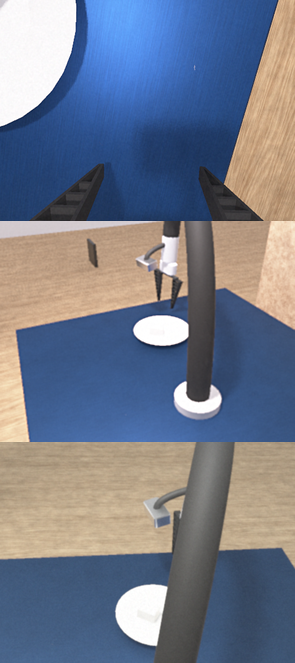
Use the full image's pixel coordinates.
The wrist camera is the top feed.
> Report the depth value at the point at column 41, row 175.
[A] 0.082 meters
[B] 0.157 meters
[C] 0.300 meters
[B]
> Compute the depth of the plate at column 10, row 60 in camera coordinates.
[A] 0.199 meters
[B] 0.138 meters
[B]
> In this picture, how far from the camera is the point at column 36, row 178?
[A] 0.052 meters
[B] 0.091 meters
[C] 0.158 meters
[C]
> What's the distance to the point at column 198, row 59 from the camera position?
[A] 0.141 meters
[B] 0.065 meters
[A]
> Could you work out the distance between the point at column 41, row 175 and the plate at column 10, row 60?
[A] 0.022 meters
[B] 0.161 meters
[C] 0.083 meters
[D] 0.043 meters
[C]
> Check whether the distance from the camera to the point at column 119, row 160 is below 0.1 meters.
[A] No
[B] Yes
[A]
> How far is the point at column 154, row 146 from where the picture was taken?
[A] 0.152 meters
[B] 0.070 meters
[C] 0.330 meters
[D] 0.717 meters
[A]
